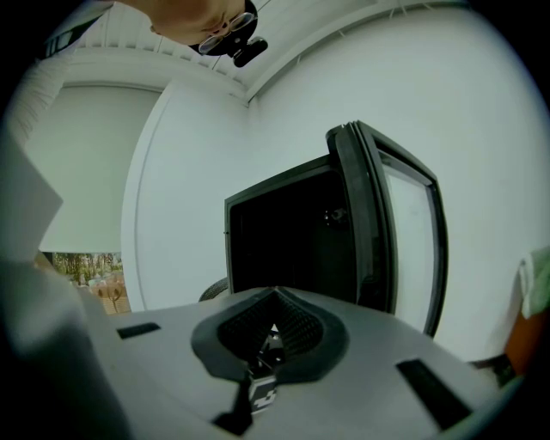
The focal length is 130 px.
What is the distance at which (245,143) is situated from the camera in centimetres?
126.5

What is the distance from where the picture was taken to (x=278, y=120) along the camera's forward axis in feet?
3.500

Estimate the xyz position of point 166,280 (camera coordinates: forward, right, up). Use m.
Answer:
(0.655, -0.716, -0.390)

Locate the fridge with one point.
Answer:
(287, 236)

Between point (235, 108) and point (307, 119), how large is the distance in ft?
3.269

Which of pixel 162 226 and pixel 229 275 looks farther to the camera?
pixel 162 226

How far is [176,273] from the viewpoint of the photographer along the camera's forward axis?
2.328 feet

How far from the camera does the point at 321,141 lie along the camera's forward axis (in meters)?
0.782

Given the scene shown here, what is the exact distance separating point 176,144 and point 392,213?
1290mm

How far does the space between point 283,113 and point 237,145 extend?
0.549 metres

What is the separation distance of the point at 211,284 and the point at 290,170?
97.3 cm

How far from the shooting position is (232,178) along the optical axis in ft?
3.628

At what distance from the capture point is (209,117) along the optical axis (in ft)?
3.302

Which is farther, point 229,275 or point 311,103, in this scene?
point 311,103

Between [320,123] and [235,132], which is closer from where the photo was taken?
[320,123]

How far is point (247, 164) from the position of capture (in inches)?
49.09

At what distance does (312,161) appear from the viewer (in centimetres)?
21.8

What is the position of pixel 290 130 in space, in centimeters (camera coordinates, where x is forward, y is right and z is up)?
(96.5, 12.0, 77.0)
